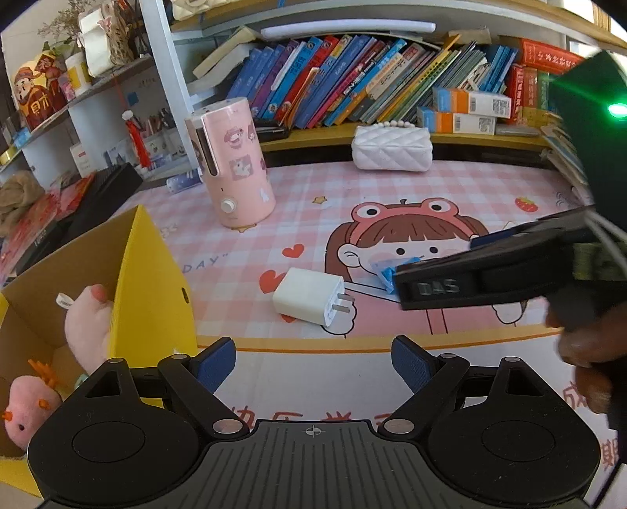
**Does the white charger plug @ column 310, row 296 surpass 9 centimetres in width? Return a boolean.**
False

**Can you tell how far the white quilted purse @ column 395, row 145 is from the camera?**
Approximately 38 centimetres

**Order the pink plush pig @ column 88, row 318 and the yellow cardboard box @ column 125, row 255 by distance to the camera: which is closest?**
The yellow cardboard box

